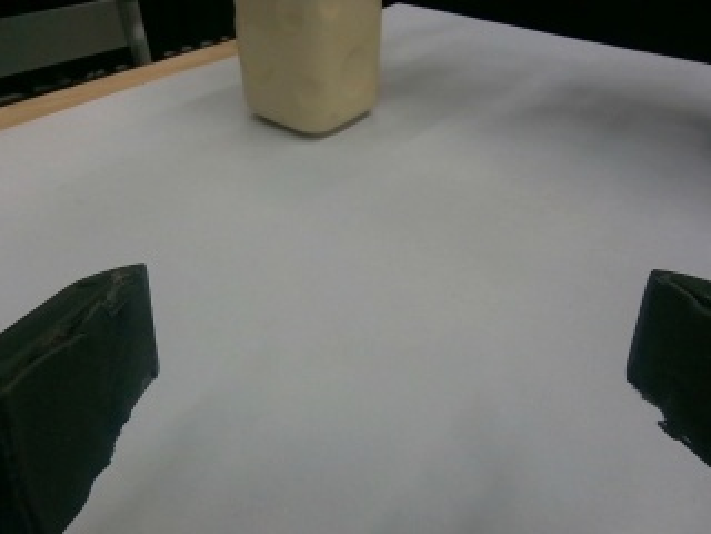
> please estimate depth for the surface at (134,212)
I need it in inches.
11 inches
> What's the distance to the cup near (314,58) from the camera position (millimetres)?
303 millimetres
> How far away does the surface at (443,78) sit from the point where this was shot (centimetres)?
44 centimetres
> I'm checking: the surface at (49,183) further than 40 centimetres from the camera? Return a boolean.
False
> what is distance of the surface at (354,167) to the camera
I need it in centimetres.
31 centimetres
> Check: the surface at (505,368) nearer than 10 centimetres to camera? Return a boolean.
False
